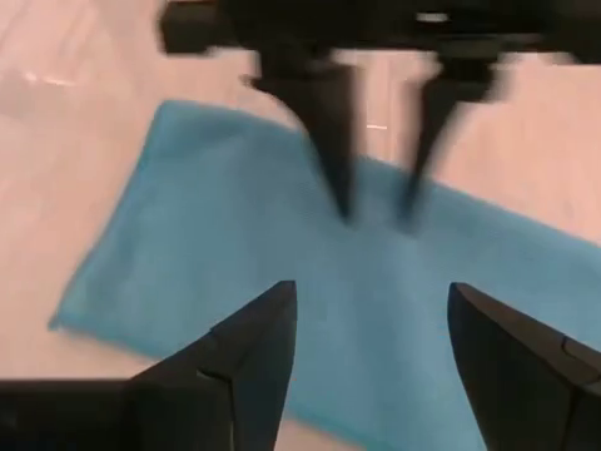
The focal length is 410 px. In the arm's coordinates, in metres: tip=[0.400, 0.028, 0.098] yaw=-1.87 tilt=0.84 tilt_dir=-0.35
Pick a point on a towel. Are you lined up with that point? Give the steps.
Towel: pixel (224, 227)
Spot straight below the gripper: (348, 359)
Error right in the image ≈ -0.067 m
Error up in the image ≈ 0.068 m
Image right, in the arm's axes = (cos(yaw), sin(yaw)) = (cos(-1.87), sin(-1.87)) = (-0.295, -0.956)
Image up, in the arm's axes = (-sin(yaw), cos(yaw)) = (0.956, -0.295)
Move = error right * image right + error up * image up = -0.067 * (-0.295, -0.956) + 0.068 * (0.956, -0.295) = (0.085, 0.044) m
Goal = tip + move = (0.400, 0.028) + (0.085, 0.044) = (0.485, 0.072) m
Distance to move = sqrt(0.085^2 + 0.044^2) = 0.096 m
Lined up (within 0.02 m)? 0.096 >= 0.02, so no
